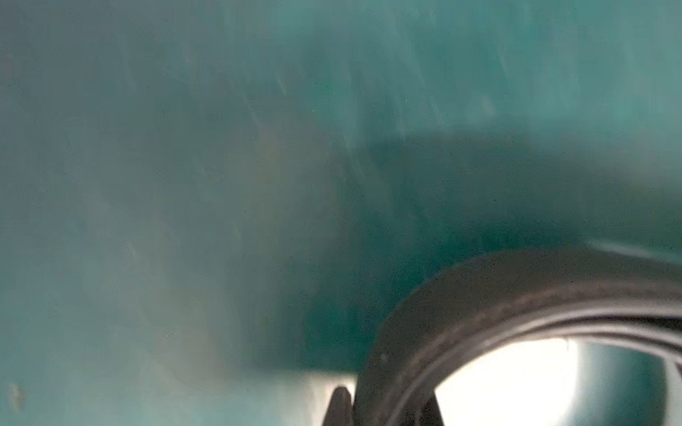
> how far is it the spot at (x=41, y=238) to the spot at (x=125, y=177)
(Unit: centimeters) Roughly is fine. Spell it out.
three centimetres
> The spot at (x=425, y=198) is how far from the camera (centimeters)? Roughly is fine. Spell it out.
ten centimetres
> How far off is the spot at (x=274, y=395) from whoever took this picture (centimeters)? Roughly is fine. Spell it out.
eleven centimetres
